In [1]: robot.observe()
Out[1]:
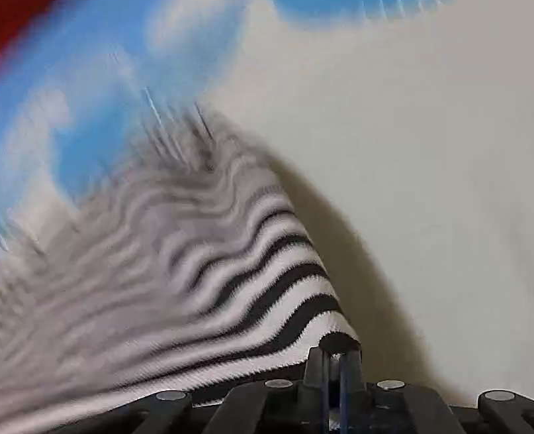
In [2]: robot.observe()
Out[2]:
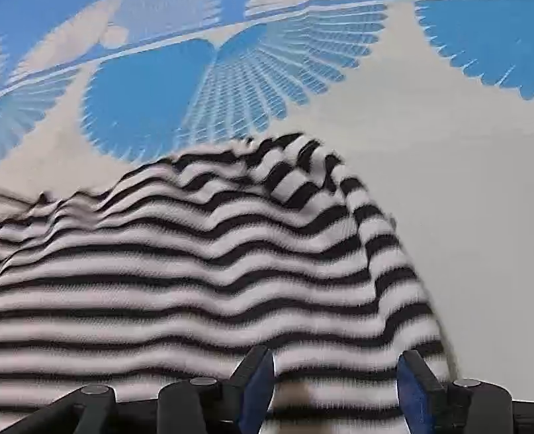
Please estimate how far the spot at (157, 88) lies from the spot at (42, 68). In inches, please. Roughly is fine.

8

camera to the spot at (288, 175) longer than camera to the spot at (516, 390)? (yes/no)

Yes.

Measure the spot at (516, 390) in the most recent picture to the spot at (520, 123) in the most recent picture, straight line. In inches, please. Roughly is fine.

6

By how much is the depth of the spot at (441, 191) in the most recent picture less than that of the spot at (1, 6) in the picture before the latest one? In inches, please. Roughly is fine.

22

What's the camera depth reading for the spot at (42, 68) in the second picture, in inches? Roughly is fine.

20

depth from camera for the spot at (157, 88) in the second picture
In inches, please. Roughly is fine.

16

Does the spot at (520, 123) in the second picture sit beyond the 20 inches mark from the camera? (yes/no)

No.

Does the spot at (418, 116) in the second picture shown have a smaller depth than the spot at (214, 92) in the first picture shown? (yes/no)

Yes.

